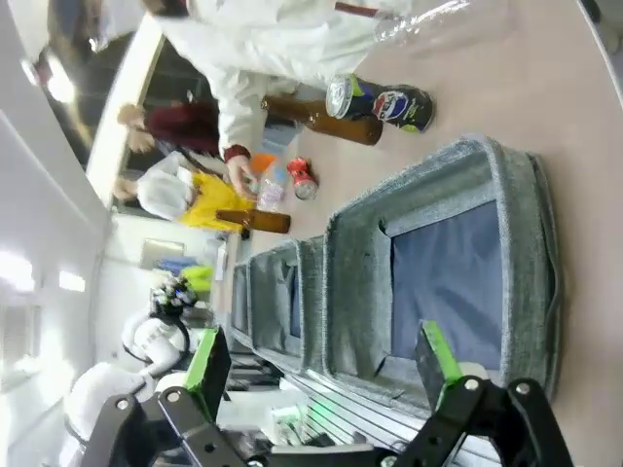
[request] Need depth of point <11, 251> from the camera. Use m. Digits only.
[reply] 2.44
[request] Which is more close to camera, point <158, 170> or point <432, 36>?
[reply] point <432, 36>
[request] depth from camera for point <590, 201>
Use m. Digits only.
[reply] 0.22
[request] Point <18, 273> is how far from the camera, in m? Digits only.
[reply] 2.56
